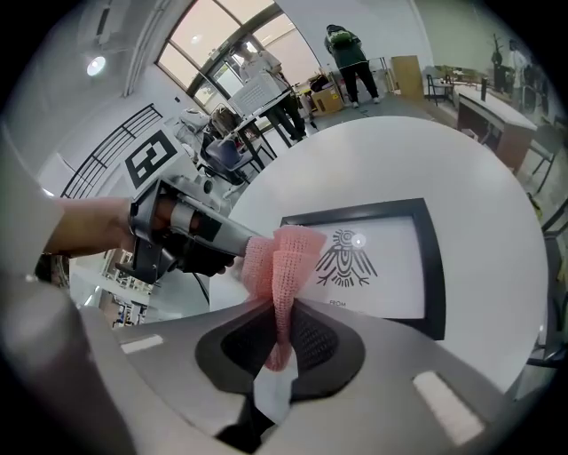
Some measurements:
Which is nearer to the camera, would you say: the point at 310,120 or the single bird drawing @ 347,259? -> single bird drawing @ 347,259
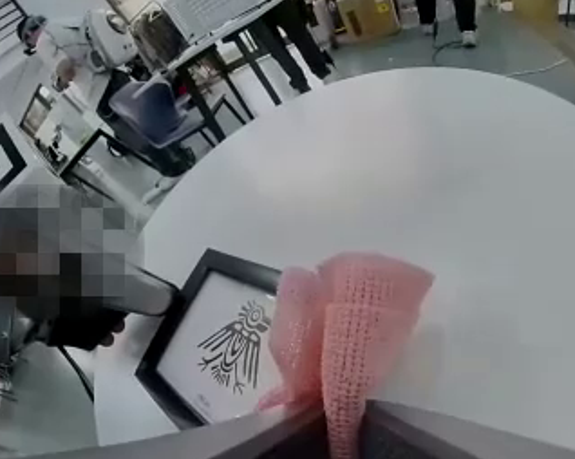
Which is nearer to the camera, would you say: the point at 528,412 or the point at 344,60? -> point at 528,412
